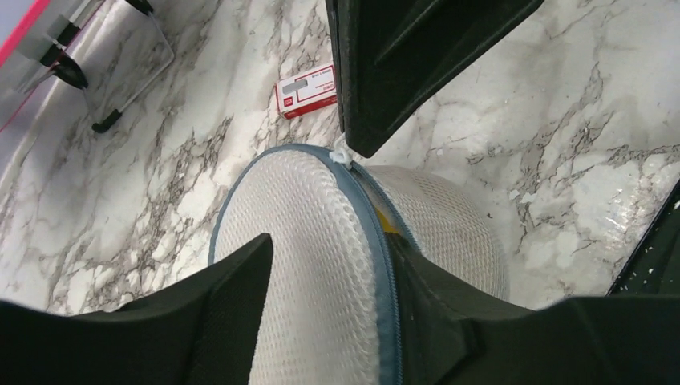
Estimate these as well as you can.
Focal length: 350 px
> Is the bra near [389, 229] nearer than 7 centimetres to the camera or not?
no
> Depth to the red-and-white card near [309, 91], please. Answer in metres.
approximately 0.339 metres
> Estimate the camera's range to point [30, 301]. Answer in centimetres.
approximately 45.9 centimetres
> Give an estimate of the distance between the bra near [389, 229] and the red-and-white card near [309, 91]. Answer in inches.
approximately 9.5 inches
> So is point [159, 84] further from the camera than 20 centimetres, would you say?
yes
